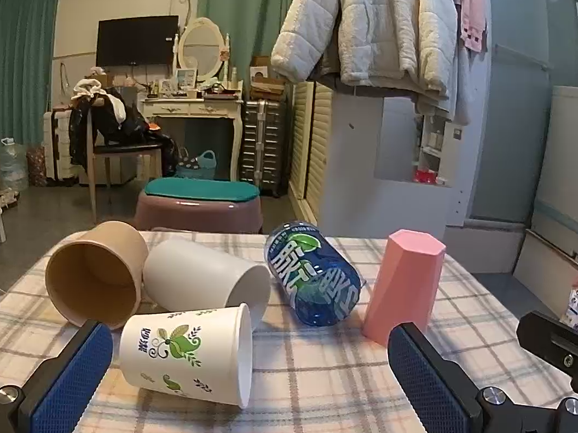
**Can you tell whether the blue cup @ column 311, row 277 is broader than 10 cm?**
no

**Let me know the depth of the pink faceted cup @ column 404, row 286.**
The pink faceted cup @ column 404, row 286 sits about 25.7 cm away.

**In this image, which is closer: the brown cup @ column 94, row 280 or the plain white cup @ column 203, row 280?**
It's the plain white cup.

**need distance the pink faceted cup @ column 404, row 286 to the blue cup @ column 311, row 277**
Roughly 8.0 cm in a straight line.

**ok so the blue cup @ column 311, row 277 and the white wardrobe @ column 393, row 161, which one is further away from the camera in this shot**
The white wardrobe is farther.

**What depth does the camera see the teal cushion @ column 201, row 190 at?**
The camera is 87.9 cm from the teal cushion @ column 201, row 190.

